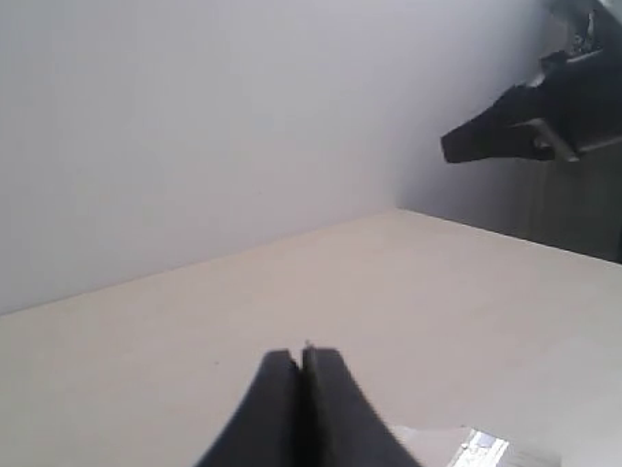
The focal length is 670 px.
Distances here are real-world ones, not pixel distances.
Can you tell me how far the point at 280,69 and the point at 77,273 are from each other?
1.167 ft

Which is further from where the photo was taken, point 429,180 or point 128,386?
point 429,180

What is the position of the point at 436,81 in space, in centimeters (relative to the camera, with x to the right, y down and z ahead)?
(20.0, -24.3, 108.0)

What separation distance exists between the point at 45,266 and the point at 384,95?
0.54 meters

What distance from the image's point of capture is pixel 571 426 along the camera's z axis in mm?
525

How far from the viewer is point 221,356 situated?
0.63 meters

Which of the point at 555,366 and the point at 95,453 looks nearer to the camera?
the point at 95,453

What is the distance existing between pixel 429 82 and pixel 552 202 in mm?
475

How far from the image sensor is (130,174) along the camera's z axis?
2.496ft

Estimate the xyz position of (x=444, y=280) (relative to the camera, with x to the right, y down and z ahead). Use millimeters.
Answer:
(160, 56, 816)

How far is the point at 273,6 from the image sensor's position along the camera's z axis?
82.4 cm

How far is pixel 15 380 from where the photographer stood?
23.07 inches

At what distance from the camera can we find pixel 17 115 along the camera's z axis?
25.96 inches

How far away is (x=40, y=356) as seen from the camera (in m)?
0.62

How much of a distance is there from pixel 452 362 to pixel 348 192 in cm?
44.4

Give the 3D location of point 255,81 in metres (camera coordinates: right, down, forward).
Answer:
(-0.070, -0.191, 0.840)

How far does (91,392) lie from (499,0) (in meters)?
0.91

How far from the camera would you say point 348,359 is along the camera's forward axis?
0.62 m

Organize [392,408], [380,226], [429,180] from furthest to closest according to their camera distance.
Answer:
[429,180], [380,226], [392,408]

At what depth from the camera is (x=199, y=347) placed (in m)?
0.65

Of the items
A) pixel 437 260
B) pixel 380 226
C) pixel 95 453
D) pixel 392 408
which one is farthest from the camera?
pixel 380 226

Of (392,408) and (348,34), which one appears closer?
(392,408)

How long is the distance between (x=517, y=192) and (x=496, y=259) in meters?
0.50
